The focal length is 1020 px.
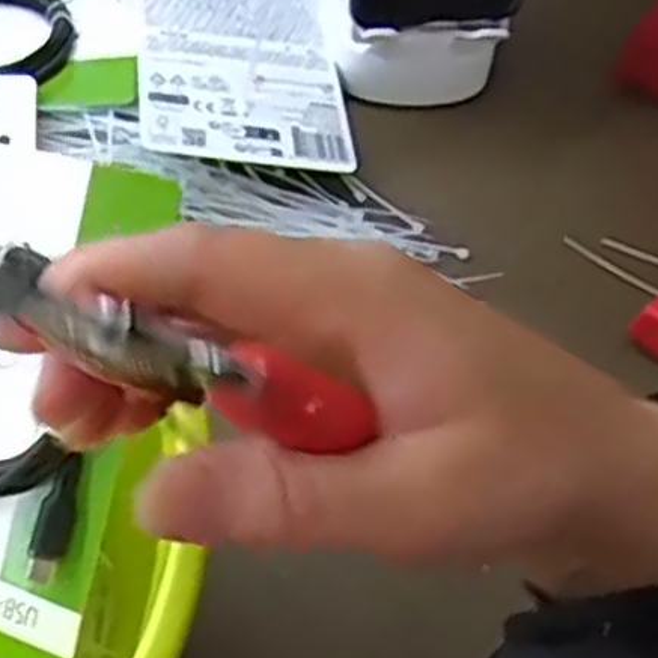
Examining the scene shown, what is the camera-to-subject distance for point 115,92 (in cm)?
47.8

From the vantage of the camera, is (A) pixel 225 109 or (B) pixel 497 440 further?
(A) pixel 225 109

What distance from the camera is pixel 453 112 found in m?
0.537

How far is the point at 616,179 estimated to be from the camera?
53.7 centimetres

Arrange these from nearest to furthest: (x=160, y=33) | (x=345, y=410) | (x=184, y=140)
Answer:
1. (x=345, y=410)
2. (x=184, y=140)
3. (x=160, y=33)

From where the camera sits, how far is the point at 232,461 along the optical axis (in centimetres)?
18.9

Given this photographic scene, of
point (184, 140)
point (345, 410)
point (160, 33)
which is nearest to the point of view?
point (345, 410)

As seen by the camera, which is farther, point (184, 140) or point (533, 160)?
point (533, 160)

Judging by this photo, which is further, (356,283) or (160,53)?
(160,53)

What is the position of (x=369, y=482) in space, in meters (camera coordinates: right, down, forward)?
(0.007, 0.029, 0.192)

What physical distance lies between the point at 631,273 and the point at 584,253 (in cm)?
2.4

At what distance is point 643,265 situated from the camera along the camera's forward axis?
0.486 m

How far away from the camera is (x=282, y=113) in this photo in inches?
19.05

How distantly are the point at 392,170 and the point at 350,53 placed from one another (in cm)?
6.8

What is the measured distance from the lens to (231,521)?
187mm

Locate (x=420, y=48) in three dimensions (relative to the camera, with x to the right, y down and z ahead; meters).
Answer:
(0.043, -0.135, 0.507)

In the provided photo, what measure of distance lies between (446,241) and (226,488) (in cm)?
30.8

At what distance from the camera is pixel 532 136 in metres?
0.533

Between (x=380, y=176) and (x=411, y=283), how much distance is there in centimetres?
29.0

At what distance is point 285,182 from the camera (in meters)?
0.480

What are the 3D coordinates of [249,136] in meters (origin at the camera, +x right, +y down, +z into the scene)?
(-0.037, -0.088, 0.469)

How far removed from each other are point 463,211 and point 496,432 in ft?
0.984

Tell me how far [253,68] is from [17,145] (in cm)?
12.0
